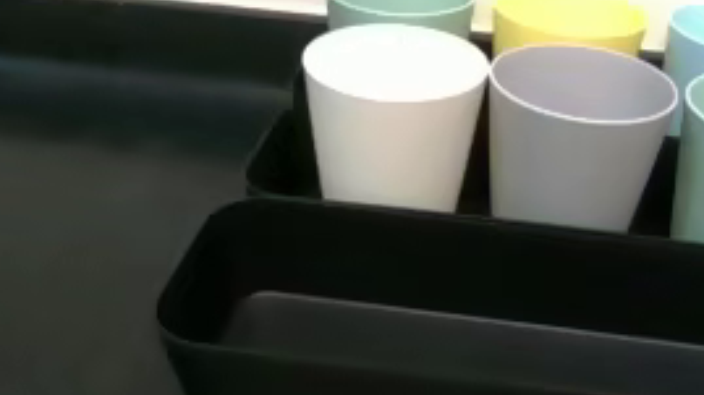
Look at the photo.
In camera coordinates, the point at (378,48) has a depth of 37 cm.
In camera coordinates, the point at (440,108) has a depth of 32 cm.
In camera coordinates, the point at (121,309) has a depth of 35 cm.
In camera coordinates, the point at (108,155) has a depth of 46 cm.
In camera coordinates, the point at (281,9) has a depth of 51 cm.
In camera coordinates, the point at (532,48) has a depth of 35 cm.
